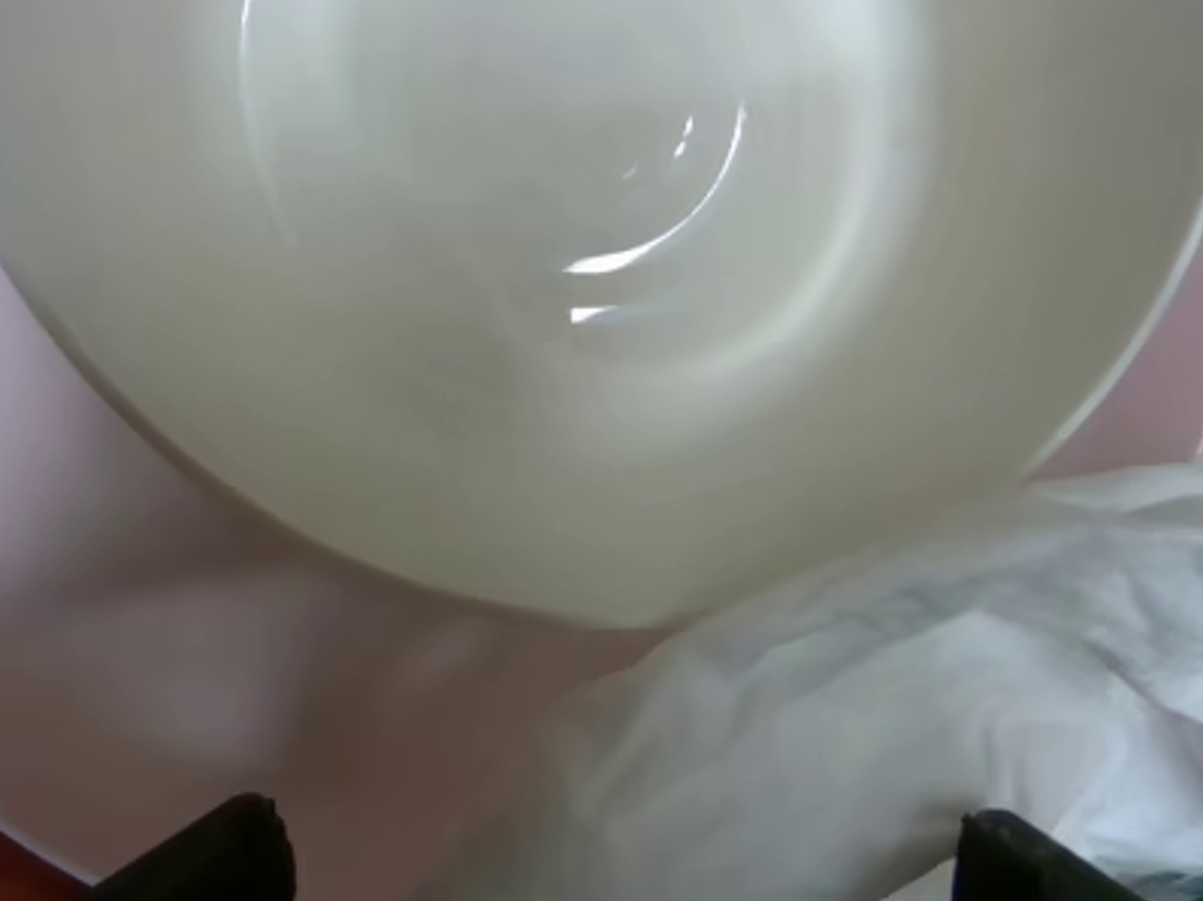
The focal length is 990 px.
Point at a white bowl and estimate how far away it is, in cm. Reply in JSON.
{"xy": [606, 267], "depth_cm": 13.2}
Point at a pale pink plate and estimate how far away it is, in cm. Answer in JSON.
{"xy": [116, 660], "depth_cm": 12.5}
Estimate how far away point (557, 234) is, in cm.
13.0
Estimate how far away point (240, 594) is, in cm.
12.9
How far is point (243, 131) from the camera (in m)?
0.121
